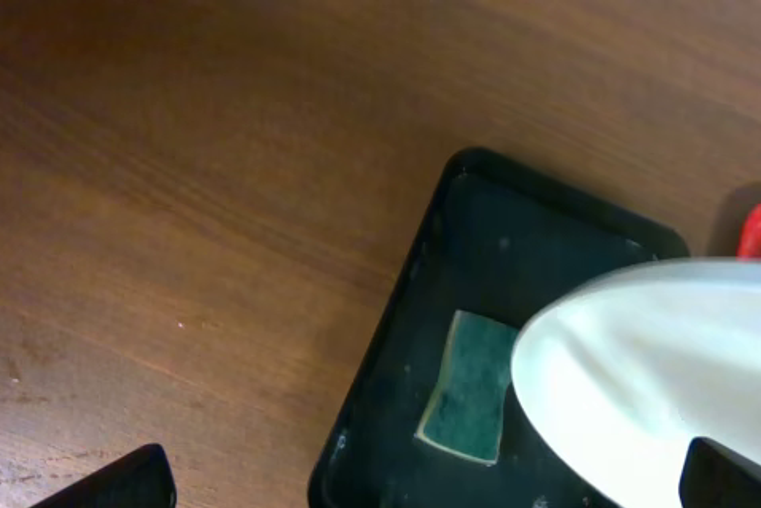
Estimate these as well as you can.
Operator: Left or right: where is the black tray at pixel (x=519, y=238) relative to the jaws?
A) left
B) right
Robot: B)
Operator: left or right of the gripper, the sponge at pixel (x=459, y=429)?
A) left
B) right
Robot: B)
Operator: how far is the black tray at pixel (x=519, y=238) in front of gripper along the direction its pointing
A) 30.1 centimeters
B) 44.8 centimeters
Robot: A)
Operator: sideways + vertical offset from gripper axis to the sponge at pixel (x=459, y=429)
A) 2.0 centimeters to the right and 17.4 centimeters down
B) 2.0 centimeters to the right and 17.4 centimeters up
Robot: A)
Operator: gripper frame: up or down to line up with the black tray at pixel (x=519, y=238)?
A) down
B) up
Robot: A)
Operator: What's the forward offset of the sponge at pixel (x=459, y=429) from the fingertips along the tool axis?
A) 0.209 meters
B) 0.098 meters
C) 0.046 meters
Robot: A)
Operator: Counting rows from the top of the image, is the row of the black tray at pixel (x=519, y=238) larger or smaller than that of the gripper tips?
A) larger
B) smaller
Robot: B)
